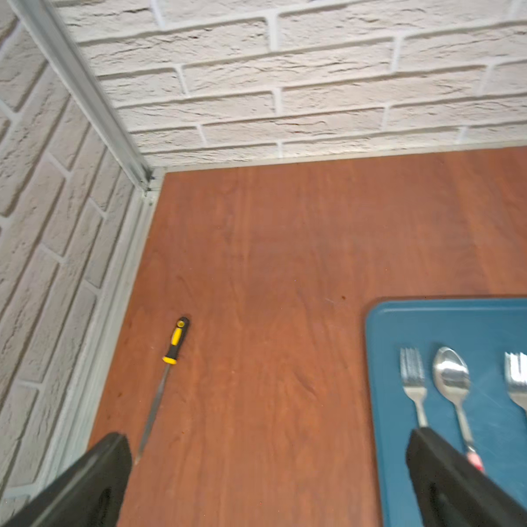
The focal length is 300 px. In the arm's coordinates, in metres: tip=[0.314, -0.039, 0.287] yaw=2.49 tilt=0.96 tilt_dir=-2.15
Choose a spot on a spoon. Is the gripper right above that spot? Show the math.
Spoon: at (451, 377)
Spot straight below the gripper: (296, 436)
Error right in the image: about 0.183 m
Error up in the image: about 0.057 m
Image right, in the arm's axes = (cos(yaw), sin(yaw)) = (cos(2.49), sin(2.49)) = (-0.795, 0.606)
Image up, in the arm's axes = (-sin(yaw), cos(yaw)) = (-0.606, -0.795)
Move = error right * image right + error up * image up = 0.183 * (-0.795, 0.606) + 0.057 * (-0.606, -0.795) = (-0.180, 0.066) m
Goal = tip + move = (0.314, -0.039) + (-0.180, 0.066) = (0.134, 0.027) m
Length of the move = sqrt((-0.180)^2 + 0.066^2) = 0.192 m
Lined up (within 0.02 m)? 0.192 >= 0.02, so no
